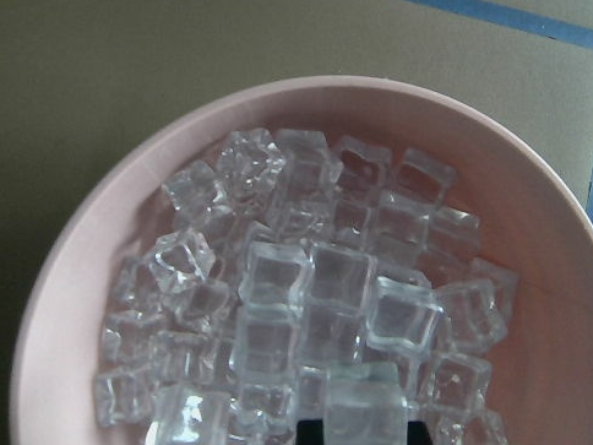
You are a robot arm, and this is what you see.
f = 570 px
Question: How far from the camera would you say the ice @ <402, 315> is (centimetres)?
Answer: approximately 22.1 centimetres

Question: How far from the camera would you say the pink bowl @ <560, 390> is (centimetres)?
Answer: approximately 22.0 centimetres

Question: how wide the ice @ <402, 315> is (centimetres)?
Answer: approximately 2.7 centimetres

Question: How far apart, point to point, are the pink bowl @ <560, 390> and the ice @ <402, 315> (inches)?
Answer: approximately 2.7 inches

